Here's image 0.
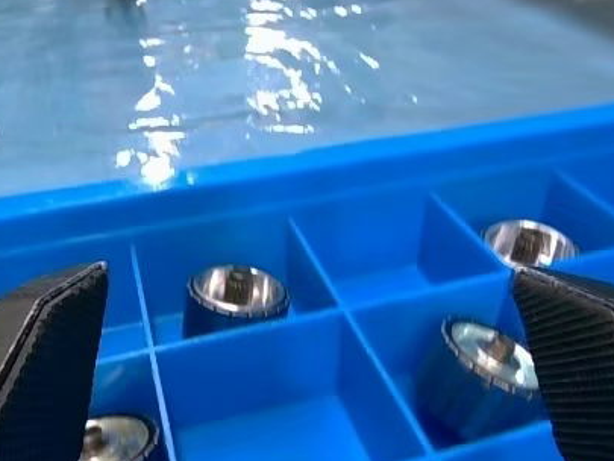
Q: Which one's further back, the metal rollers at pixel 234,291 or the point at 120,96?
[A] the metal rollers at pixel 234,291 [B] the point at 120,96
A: [B]
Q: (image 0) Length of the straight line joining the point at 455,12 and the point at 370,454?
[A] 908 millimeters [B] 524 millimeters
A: [B]
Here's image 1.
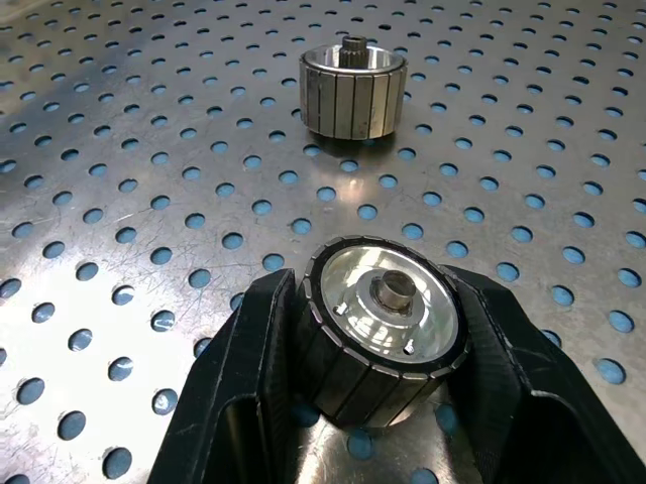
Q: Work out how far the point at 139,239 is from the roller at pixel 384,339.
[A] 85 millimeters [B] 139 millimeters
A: [A]
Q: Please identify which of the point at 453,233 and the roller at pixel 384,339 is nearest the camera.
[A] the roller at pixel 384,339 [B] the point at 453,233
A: [A]
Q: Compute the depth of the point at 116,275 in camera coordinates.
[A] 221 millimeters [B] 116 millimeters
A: [B]
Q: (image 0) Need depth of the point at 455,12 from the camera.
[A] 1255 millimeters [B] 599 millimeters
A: [B]
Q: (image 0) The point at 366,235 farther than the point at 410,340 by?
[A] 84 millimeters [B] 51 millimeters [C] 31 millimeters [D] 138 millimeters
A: [C]
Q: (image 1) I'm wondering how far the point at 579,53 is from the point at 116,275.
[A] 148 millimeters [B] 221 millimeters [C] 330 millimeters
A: [B]
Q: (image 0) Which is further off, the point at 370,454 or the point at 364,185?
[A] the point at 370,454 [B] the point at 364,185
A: [B]
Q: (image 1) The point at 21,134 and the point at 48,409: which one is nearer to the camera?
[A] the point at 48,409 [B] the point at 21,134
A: [A]
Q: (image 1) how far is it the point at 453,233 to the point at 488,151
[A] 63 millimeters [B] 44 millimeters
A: [B]
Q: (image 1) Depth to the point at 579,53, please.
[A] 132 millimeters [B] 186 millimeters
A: [B]
